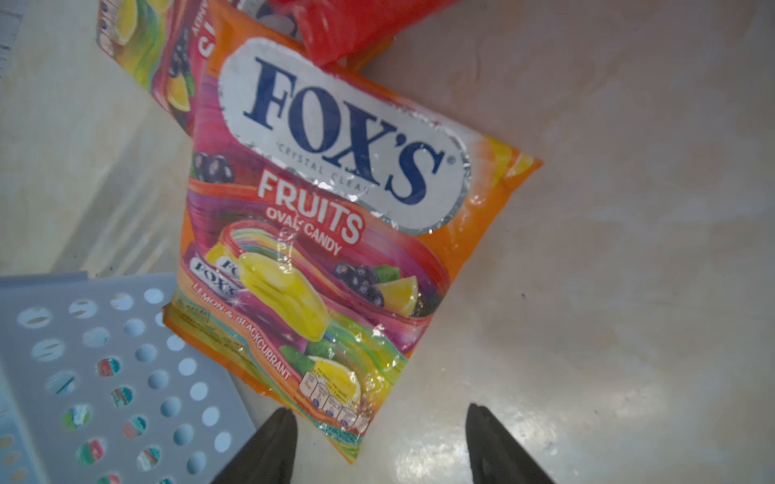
Using the gripper's own axes, the move from the fingertips to the upended orange bag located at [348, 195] is 1.3 cm to the left, 6.3 cm up and 3.1 cm forward.
